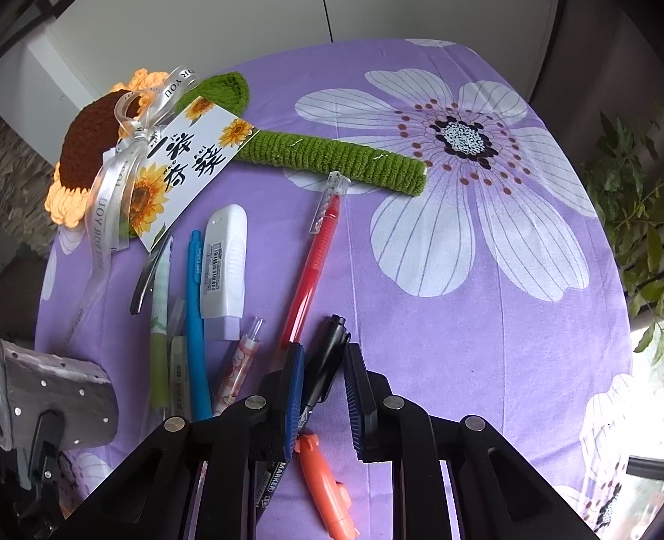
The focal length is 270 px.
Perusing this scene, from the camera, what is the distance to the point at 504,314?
124mm

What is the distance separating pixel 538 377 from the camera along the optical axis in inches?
4.22

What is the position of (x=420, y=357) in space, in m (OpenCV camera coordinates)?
(0.044, 0.043, 0.123)

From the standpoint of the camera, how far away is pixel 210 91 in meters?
0.196

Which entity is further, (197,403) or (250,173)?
(250,173)

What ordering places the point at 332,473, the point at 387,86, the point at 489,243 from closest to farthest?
1. the point at 332,473
2. the point at 489,243
3. the point at 387,86

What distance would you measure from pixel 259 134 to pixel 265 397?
154 millimetres

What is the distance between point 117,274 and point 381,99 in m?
0.264

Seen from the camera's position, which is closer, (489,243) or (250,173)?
(489,243)

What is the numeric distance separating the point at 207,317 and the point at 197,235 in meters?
0.061

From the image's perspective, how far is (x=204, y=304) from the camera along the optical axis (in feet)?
0.435

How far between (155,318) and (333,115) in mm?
195

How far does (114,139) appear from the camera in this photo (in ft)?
0.559

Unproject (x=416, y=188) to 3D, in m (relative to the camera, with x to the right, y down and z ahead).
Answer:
(0.048, -0.046, 0.144)

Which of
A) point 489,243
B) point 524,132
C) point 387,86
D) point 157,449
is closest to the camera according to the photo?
point 157,449

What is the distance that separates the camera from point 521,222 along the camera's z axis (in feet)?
0.461

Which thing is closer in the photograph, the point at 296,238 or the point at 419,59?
the point at 296,238

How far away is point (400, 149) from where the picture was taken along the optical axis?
0.171m

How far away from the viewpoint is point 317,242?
0.481 ft

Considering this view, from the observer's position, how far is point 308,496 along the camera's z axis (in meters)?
0.102

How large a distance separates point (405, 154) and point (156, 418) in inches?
9.45

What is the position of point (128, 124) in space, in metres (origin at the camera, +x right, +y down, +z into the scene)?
(-0.164, -0.122, 0.148)

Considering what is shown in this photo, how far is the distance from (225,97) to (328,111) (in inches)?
4.14
